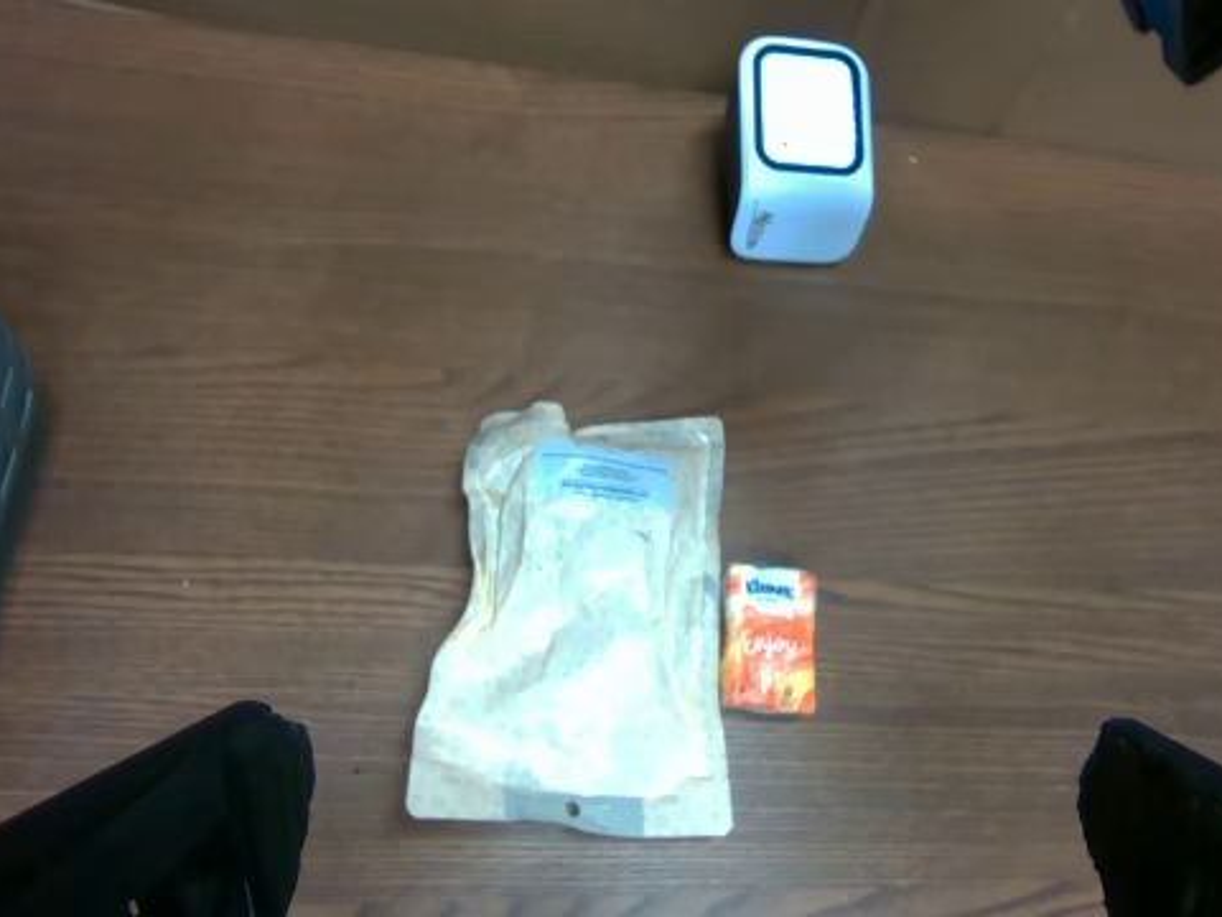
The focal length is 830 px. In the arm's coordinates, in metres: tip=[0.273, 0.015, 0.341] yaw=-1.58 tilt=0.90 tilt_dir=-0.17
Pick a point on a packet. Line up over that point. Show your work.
Packet: at (767, 673)
Spot straight below the gripper: (544, 815)
Offset right in the picture ~ 0.109 m
Offset up in the picture ~ 0.070 m
Picture right, in the arm's axes = (cos(yaw), sin(yaw)) = (cos(-1.58), sin(-1.58)) = (-0.009, -1.000)
Picture up, in the arm's axes = (-sin(yaw), cos(yaw)) = (1.000, -0.009)
Move = offset right * picture right + offset up * picture up = 0.109 * (-0.009, -1.000) + 0.070 * (1.000, -0.009) = (0.069, -0.110) m
Goal = tip + move = (0.273, 0.015) + (0.069, -0.110) = (0.342, -0.095) m
Distance to move = sqrt(0.069**2 + (-0.110)**2) = 0.130 m
Lined up before the move (within 0.02 m)? 0.130 >= 0.02, so no
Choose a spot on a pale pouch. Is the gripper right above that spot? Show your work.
Pale pouch: at (568, 729)
Spot straight below the gripper: (544, 815)
Offset right in the picture ~ 0.009 m
Offset up in the picture ~ 0.038 m
Picture right, in the arm's axes = (cos(yaw), sin(yaw)) = (cos(-1.58), sin(-1.58)) = (-0.009, -1.000)
Picture up, in the arm's axes = (-sin(yaw), cos(yaw)) = (1.000, -0.009)
Move = offset right * picture right + offset up * picture up = 0.009 * (-0.009, -1.000) + 0.038 * (1.000, -0.009) = (0.038, -0.009) m
Goal = tip + move = (0.273, 0.015) + (0.038, -0.009) = (0.311, 0.006) m
Distance to move = sqrt(0.038**2 + (-0.009)**2) = 0.039 m
Lined up (within 0.02 m)? 0.039 >= 0.02, so no
